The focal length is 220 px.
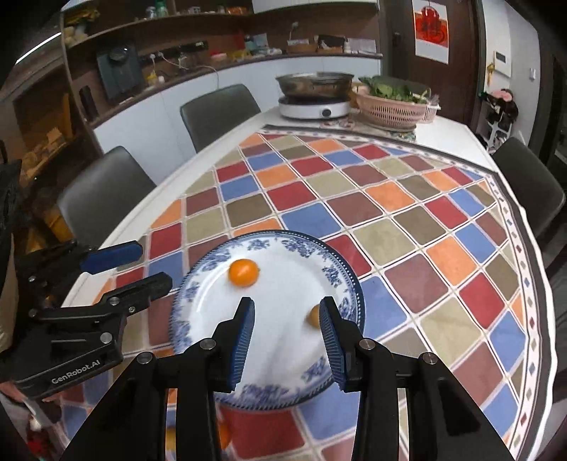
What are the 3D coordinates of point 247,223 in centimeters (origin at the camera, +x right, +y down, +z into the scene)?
(-6.1, -3.2, 33.0)

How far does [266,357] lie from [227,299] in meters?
0.083

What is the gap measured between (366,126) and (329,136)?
15.0 cm

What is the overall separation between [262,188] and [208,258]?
0.564 ft

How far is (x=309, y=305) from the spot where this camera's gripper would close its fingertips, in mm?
104

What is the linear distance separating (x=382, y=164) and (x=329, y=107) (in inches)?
11.47

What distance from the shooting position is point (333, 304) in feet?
0.360

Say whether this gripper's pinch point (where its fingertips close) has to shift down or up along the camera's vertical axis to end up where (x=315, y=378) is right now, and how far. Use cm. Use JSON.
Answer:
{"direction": "down", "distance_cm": 8.4}

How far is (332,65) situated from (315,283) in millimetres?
1791

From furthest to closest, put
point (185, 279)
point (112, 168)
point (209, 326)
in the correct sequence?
1. point (112, 168)
2. point (185, 279)
3. point (209, 326)

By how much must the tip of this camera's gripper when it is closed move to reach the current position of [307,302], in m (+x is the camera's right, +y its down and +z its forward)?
(0.021, 0.026, 0.100)

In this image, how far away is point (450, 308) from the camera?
0.198 meters

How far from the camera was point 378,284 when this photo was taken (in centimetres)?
23.5

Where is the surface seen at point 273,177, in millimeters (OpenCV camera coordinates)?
(-26, -129, 407)

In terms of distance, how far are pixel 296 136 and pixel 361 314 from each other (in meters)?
0.492

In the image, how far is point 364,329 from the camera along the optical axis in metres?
0.204

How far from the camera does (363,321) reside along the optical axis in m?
0.196

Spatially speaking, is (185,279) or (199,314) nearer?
(199,314)

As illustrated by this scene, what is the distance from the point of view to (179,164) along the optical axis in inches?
39.87

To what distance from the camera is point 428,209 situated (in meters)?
0.306

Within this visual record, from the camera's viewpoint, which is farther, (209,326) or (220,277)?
(220,277)

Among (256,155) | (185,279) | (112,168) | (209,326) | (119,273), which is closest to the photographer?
(209,326)

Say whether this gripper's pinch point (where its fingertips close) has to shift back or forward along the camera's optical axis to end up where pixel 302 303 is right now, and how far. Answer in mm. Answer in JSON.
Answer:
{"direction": "forward", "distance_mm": 101}

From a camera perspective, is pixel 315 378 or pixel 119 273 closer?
pixel 315 378

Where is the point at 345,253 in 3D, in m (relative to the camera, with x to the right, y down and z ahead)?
(0.075, 0.011, 0.271)

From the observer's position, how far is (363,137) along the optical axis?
502 mm

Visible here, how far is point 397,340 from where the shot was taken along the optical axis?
18.9 centimetres
